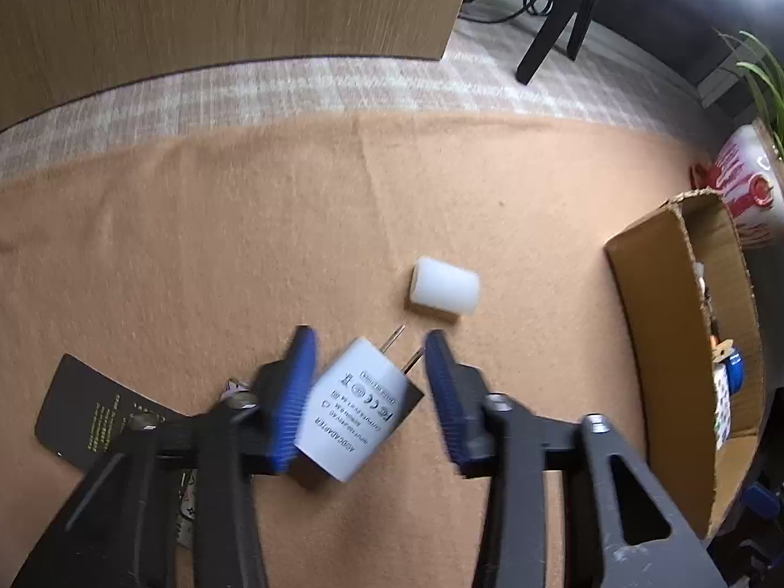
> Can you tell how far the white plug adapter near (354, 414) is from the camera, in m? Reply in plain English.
The white plug adapter near (354, 414) lies at roughly 0.109 m from the camera.
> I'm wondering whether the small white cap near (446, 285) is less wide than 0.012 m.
no
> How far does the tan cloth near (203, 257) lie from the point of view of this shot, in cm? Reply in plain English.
The estimated depth of the tan cloth near (203, 257) from the camera is 13.7 cm.
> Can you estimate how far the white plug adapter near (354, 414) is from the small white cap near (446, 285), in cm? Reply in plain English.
The small white cap near (446, 285) and the white plug adapter near (354, 414) sit about 6.8 cm from each other.
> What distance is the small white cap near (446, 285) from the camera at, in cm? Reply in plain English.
The distance between the lens and the small white cap near (446, 285) is 14.7 cm.
